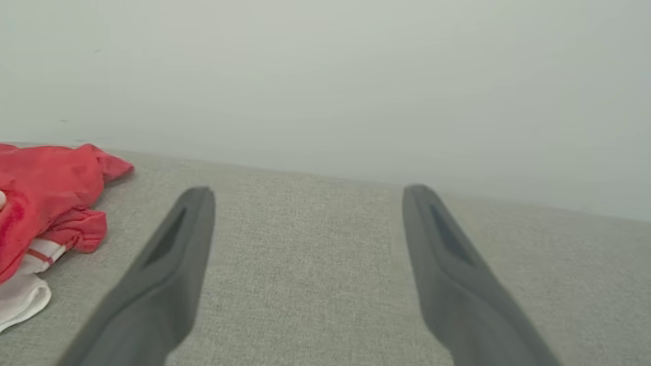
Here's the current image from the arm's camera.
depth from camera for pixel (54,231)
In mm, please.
310
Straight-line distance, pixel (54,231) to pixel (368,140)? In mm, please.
446
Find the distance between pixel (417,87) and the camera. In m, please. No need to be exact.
0.63
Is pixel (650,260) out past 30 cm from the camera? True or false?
True
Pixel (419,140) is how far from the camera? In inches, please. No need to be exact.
26
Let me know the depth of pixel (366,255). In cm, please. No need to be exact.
36
